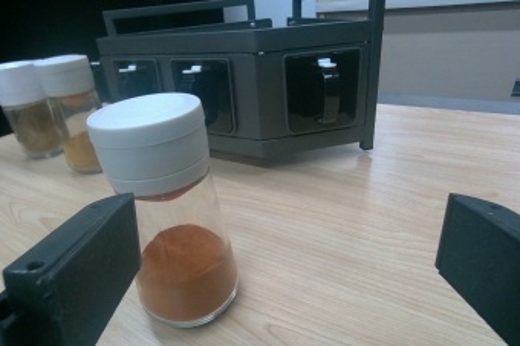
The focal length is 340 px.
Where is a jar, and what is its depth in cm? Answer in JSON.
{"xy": [147, 129], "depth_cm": 16.3}
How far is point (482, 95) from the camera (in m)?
1.457
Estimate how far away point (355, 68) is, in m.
0.386
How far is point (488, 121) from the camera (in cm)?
51.6
